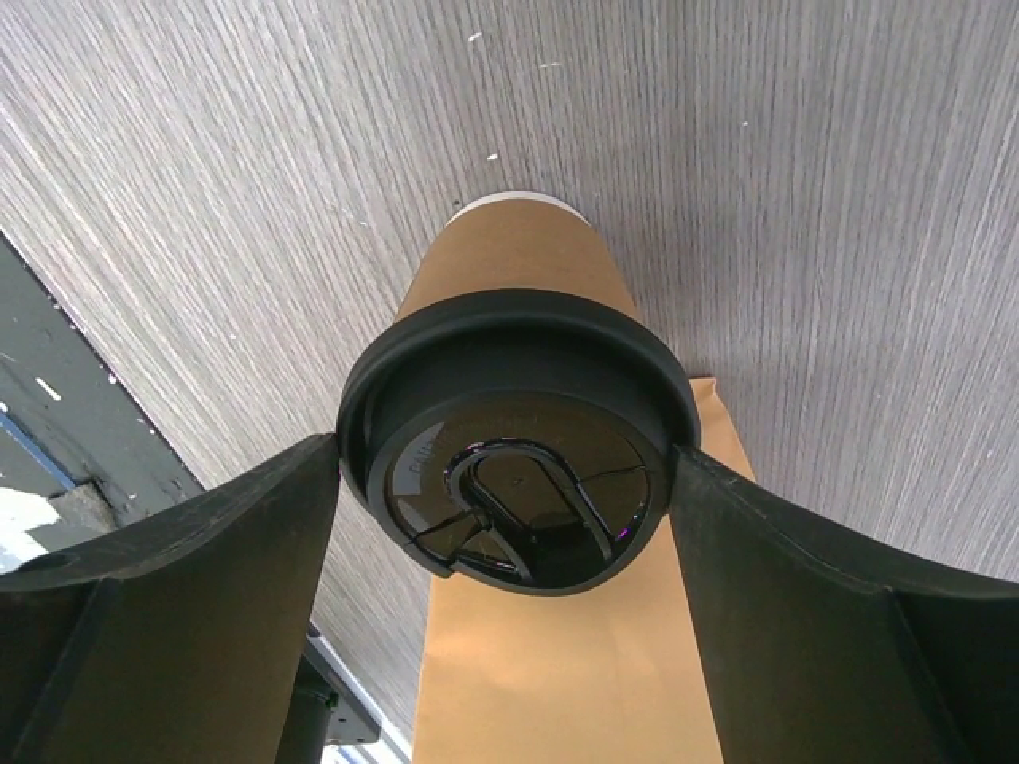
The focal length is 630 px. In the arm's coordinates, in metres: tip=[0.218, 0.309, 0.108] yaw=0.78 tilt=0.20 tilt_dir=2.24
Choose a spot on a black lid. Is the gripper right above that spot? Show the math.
Black lid: at (511, 422)
Going straight down, the gripper lands at: (500, 456)
Error right in the image ≈ 0.003 m
Error up in the image ≈ 0.019 m
Image right, in the arm's axes = (cos(yaw), sin(yaw)) = (cos(0.78), sin(0.78)) = (0.711, 0.703)
Image up, in the arm's axes = (-sin(yaw), cos(yaw)) = (-0.703, 0.711)
Move = error right × image right + error up × image up = 0.003 × (0.711, 0.703) + 0.019 × (-0.703, 0.711) = (-0.011, 0.016) m
New position = tip + move = (0.218, 0.309) + (-0.011, 0.016) = (0.207, 0.325) m
Distance to move = √((-0.011)² + 0.016²) = 0.019 m
Lined up (within 0.02 m)? 0.019 < 0.02, so yes
